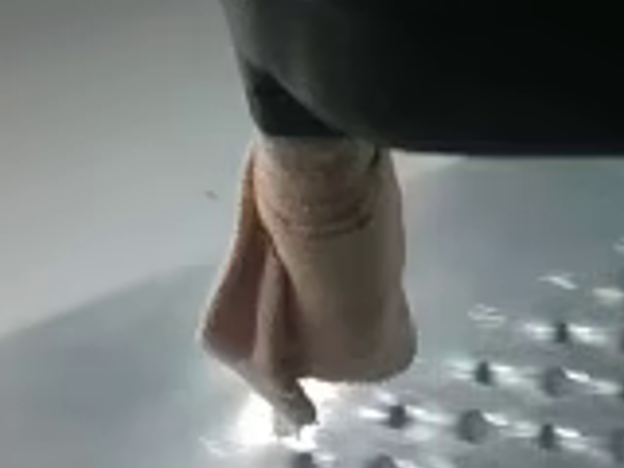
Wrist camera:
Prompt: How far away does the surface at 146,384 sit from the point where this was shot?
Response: 23 cm

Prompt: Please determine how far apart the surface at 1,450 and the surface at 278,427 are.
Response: 5 cm

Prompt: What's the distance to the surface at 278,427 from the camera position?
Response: 22 cm

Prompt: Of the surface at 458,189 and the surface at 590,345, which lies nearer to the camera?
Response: The surface at 590,345

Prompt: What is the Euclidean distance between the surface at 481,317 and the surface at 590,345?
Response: 2 cm

